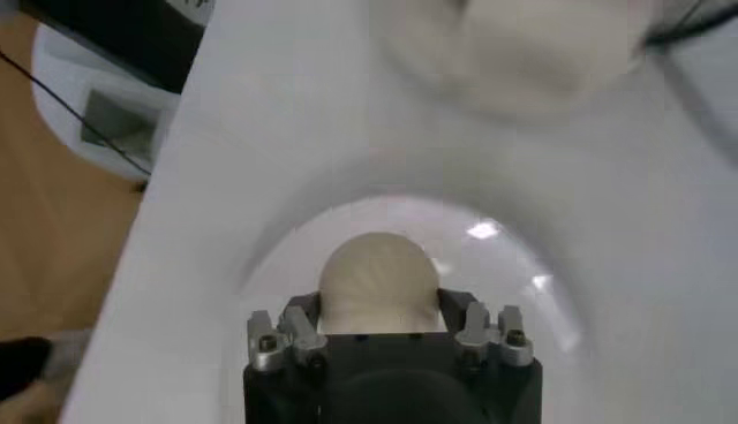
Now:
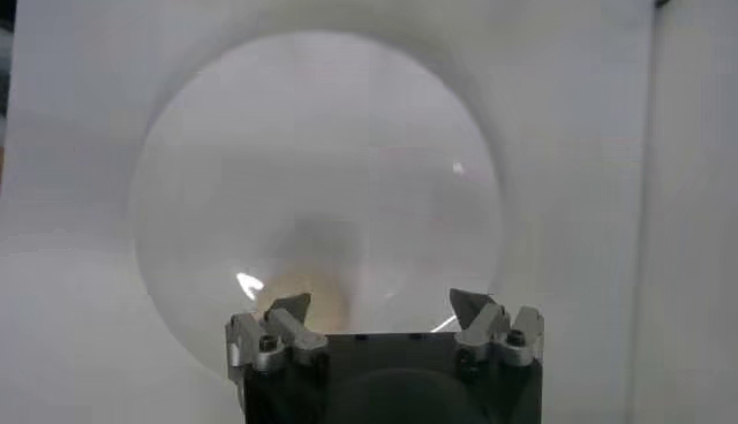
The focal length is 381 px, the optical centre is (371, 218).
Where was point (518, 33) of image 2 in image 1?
[627, 224]
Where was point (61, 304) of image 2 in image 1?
[133, 402]
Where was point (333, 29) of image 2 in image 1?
[445, 189]
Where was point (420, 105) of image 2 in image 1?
[517, 284]
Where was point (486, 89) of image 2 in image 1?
[584, 274]
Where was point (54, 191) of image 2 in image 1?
[157, 292]
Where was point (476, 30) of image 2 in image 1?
[585, 213]
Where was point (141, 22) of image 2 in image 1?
[271, 153]
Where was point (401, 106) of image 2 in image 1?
[498, 281]
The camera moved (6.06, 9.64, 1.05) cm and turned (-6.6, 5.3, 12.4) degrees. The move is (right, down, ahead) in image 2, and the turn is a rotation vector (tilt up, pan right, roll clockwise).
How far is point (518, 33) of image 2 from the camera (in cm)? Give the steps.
Same point in image 1: (627, 224)
Lens distortion: small
With the camera's turn undone = (627, 224) rotated by (6.6, -5.3, -12.4) degrees = (573, 132)
Disparity in y = 132 - 33 = 99 px
Pixels from centre = 132 - 218 = -86 px
Depth = (focal length × move down - pixels from centre × move ahead) / disparity = (381 × 9.64 - (-86) × 1.05) / 99 = (3672.84 - (-90.3)) / 99 = 3763.14 / 99 = 38.0 cm
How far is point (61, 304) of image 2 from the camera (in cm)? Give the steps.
Same point in image 1: (133, 402)
Lens distortion: small
With the camera's turn undone = (133, 402) rotated by (6.6, -5.3, -12.4) degrees = (138, 409)
Disparity in y = 409 - 304 = 105 px
Pixels from centre = 409 - 218 = 191 px
Depth = (focal length × move down - pixels from centre × move ahead) / disparity = (381 × 9.64 - 191 × 1.05) / 105 = (3672.84 - 200.55) / 105 = 3472.29 / 105 = 33.1 cm
